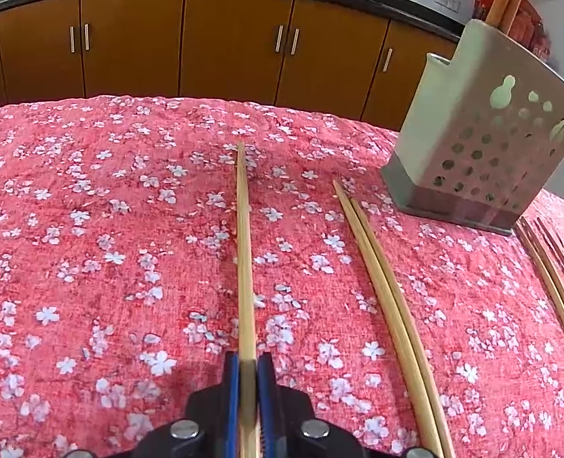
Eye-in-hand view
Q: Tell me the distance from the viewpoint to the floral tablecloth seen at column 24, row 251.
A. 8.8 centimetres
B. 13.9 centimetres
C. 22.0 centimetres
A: B
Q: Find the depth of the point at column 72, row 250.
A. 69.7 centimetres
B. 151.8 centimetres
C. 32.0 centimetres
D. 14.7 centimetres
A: D
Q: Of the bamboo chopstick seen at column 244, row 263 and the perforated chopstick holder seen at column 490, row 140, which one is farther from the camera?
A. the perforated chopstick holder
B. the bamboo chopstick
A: A
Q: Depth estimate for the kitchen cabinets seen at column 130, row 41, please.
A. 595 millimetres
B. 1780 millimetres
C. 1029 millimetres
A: C
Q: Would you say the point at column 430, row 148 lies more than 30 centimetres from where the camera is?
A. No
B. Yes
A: A
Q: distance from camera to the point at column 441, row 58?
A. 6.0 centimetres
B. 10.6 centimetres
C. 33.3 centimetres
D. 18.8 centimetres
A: D
